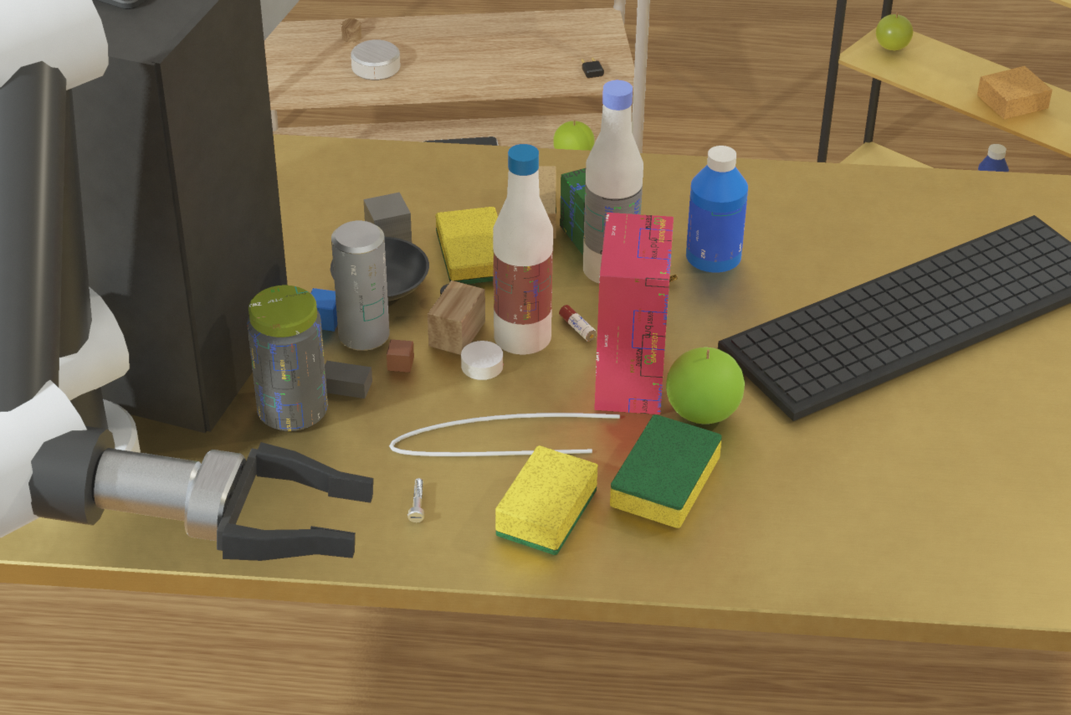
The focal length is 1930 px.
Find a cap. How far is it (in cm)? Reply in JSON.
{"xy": [482, 360], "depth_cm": 196.2}
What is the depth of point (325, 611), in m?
2.738
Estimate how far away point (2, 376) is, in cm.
140.3
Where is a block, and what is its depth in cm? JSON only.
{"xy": [347, 379], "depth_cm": 193.3}
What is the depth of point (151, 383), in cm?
188.0
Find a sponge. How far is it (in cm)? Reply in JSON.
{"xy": [468, 244], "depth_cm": 209.6}
